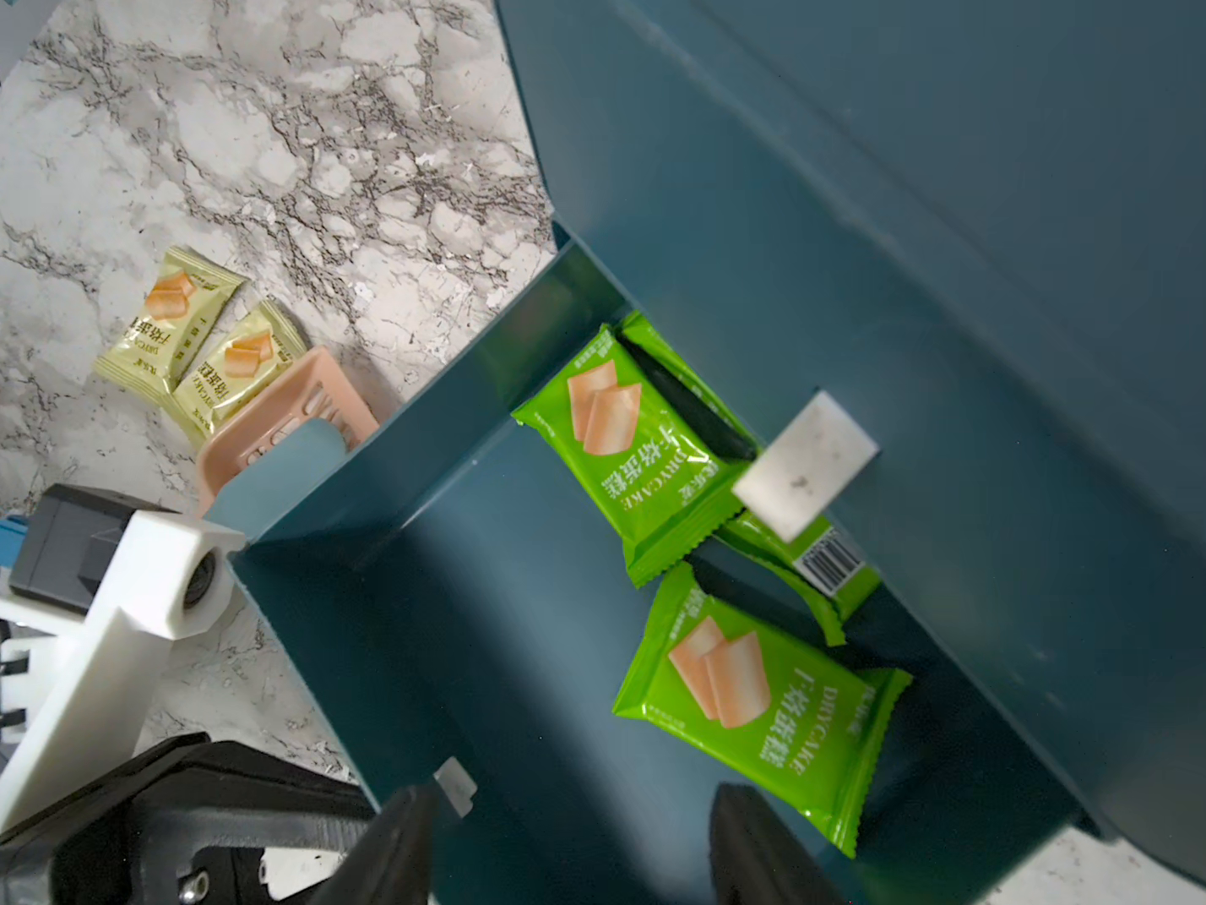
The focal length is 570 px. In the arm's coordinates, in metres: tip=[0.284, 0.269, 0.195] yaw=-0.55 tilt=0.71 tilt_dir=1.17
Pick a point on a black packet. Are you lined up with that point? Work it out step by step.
Black packet: pixel (696, 417)
Spot straight below the gripper: (602, 731)
Error right in the image ≈ 0.037 m
Error up in the image ≈ 0.106 m
Image right, in the arm's axes = (cos(yaw), sin(yaw)) = (cos(-0.55), sin(-0.55)) = (0.853, -0.523)
Image up, in the arm's axes = (-sin(yaw), cos(yaw)) = (0.523, 0.853)
Move = error right * image right + error up * image up = 0.037 * (0.853, -0.523) + 0.106 * (0.523, 0.853) = (0.087, 0.071) m
Goal = tip + move = (0.284, 0.269) + (0.087, 0.071) = (0.371, 0.340) m
Length of the move = sqrt(0.087^2 + 0.071^2) = 0.112 m
Lined up (within 0.02 m)? 0.112 >= 0.02, so no
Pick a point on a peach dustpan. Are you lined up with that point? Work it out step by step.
Peach dustpan: pixel (286, 421)
Spot straight below the gripper: (602, 731)
Error right in the image ≈ -0.185 m
Error up in the image ≈ 0.147 m
Image right, in the arm's axes = (cos(yaw), sin(yaw)) = (cos(-0.55), sin(-0.55)) = (0.853, -0.523)
Image up, in the arm's axes = (-sin(yaw), cos(yaw)) = (0.523, 0.853)
Move = error right * image right + error up * image up = -0.185 * (0.853, -0.523) + 0.147 * (0.523, 0.853) = (-0.081, 0.222) m
Goal = tip + move = (0.284, 0.269) + (-0.081, 0.222) = (0.203, 0.491) m
Length of the move = sqrt((-0.081)^2 + 0.222^2) = 0.236 m
Lined up (within 0.02 m)? 0.236 >= 0.02, so no
